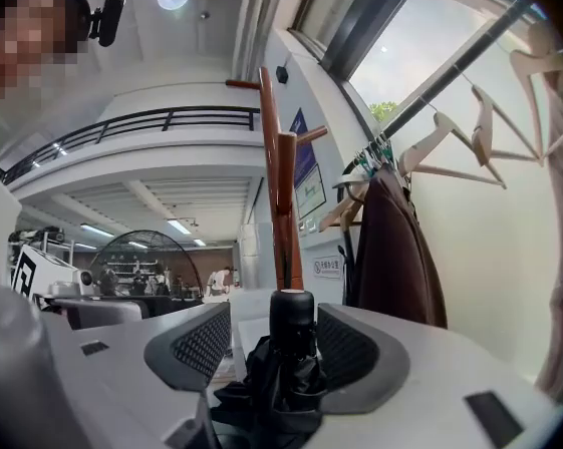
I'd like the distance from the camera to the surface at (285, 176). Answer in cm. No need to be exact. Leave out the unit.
15

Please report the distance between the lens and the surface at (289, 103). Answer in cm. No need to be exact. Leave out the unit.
97

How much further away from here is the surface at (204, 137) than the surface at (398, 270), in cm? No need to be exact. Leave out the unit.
127

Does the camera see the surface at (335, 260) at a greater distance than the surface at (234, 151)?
No.

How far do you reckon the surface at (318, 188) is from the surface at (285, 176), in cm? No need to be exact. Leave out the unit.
60

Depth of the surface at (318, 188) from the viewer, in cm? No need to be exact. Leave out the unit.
71

